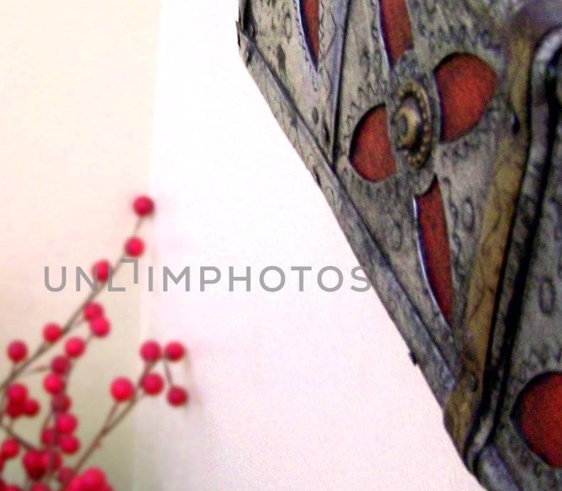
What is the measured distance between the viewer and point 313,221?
0.56 m

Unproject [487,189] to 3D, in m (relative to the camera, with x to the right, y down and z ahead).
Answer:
(0.05, -0.01, 0.24)

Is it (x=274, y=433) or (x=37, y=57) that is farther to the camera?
(x=37, y=57)

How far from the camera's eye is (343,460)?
0.55 m

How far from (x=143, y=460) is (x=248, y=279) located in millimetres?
372

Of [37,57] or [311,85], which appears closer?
[311,85]

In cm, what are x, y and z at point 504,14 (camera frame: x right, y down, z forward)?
(5, -5, 22)

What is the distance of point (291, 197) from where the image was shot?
0.59 m

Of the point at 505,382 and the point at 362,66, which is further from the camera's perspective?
the point at 362,66

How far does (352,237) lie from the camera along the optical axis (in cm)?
33

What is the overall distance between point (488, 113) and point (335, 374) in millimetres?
331

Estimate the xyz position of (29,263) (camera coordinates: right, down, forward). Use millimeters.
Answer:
(-235, 17, 893)

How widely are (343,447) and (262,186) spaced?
181 millimetres

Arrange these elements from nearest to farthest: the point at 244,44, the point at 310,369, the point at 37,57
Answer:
1. the point at 244,44
2. the point at 310,369
3. the point at 37,57

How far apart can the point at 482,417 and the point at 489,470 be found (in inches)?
0.6

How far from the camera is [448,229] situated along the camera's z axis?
267mm

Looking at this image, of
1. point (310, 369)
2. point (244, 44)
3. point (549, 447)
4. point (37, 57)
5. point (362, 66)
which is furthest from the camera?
point (37, 57)

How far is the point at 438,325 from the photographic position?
0.91 feet

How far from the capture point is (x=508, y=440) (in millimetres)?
245

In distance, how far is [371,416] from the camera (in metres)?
0.52

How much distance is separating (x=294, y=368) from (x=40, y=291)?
1.25 feet

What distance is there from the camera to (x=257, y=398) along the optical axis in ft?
2.22

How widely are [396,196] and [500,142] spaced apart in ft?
0.22
